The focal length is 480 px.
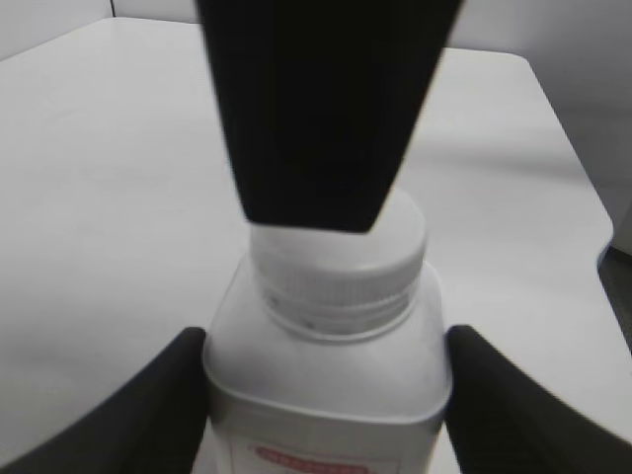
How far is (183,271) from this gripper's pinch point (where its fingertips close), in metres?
0.165

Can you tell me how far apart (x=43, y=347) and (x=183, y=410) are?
6.23 inches

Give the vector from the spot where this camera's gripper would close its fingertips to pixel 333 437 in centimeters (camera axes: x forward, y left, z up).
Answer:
(-1.9, -0.1, -1.0)

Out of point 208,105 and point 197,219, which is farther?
point 208,105

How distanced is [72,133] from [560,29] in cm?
55.2

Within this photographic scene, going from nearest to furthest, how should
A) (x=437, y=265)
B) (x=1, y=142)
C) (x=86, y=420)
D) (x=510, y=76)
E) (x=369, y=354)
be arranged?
(x=86, y=420), (x=369, y=354), (x=437, y=265), (x=1, y=142), (x=510, y=76)

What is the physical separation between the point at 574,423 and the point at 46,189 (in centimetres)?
33.9

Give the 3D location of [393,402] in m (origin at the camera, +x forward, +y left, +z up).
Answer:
(0.100, -0.016, -0.037)

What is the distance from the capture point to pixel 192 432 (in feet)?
0.343

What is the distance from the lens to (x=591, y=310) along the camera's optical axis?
0.824 feet

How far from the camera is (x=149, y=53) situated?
563mm

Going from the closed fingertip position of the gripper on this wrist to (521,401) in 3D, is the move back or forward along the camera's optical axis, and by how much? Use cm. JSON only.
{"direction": "back", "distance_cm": 3.6}

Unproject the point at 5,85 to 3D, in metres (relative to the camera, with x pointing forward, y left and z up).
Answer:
(0.475, 0.301, 0.131)

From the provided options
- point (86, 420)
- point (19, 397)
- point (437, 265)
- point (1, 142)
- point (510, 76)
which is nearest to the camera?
point (86, 420)

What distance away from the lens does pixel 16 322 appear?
234 millimetres

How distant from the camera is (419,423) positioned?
0.101 meters

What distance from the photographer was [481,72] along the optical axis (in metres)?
0.546

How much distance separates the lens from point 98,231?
11.53 inches

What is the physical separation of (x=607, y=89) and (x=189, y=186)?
56.4 centimetres

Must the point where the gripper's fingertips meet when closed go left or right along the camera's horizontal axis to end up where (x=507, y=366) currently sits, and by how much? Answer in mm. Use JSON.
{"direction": "right", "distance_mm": 35}

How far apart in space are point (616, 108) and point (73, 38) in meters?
0.696

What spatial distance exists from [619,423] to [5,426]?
0.806 feet

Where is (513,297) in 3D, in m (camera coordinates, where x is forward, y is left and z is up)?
(0.257, -0.104, -0.040)

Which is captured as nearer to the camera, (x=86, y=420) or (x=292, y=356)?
(x=86, y=420)

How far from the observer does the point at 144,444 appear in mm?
80

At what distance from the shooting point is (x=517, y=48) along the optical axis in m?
0.614

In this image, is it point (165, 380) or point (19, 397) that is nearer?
point (165, 380)
